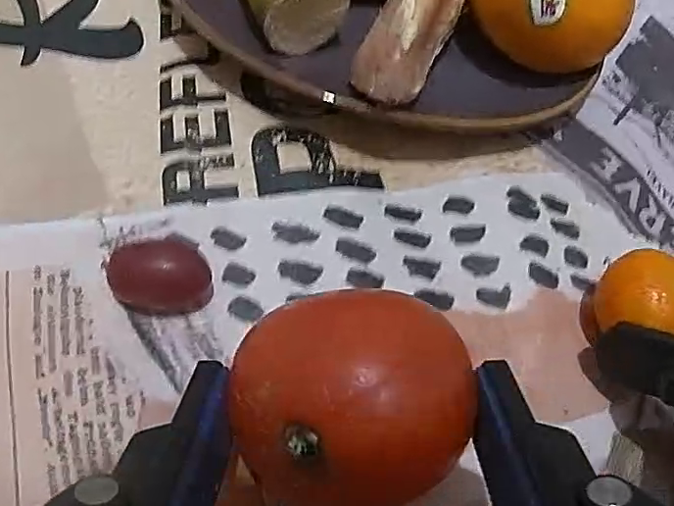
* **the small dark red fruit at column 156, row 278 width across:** 0.8 inches
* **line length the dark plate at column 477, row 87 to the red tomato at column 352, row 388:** 5.9 inches
